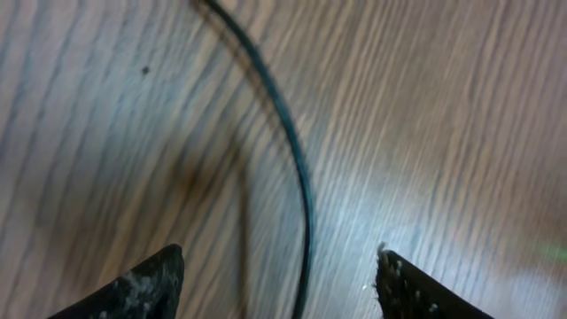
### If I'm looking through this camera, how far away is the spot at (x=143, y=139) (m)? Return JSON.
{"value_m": 0.136}

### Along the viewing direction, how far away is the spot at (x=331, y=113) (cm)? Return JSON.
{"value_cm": 16.2}

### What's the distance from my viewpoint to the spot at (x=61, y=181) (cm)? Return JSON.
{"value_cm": 12.8}

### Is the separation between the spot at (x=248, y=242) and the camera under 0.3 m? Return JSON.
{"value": true}

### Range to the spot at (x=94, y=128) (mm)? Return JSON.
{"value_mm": 130}

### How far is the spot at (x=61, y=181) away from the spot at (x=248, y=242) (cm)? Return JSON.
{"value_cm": 9.2}

